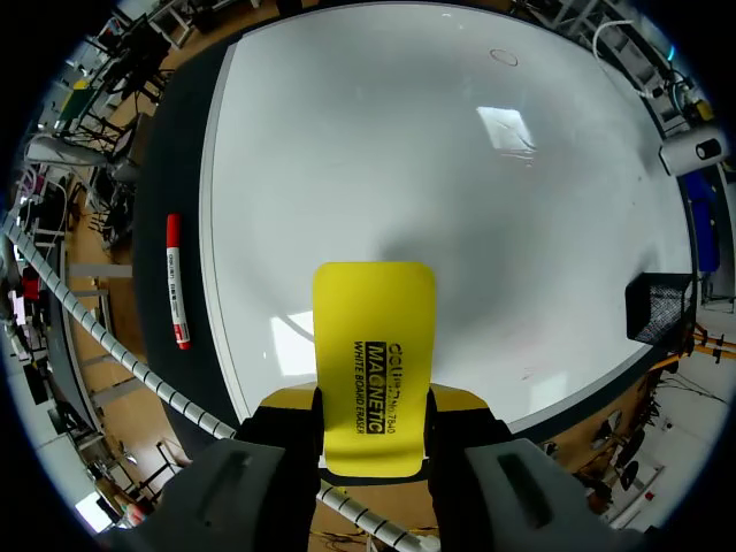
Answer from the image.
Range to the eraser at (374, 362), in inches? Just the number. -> 3.5
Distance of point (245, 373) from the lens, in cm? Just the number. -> 18.7
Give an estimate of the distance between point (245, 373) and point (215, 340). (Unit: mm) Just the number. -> 42
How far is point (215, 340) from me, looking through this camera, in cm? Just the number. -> 18.8
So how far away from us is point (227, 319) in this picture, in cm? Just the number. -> 18.7
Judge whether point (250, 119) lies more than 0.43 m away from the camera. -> no
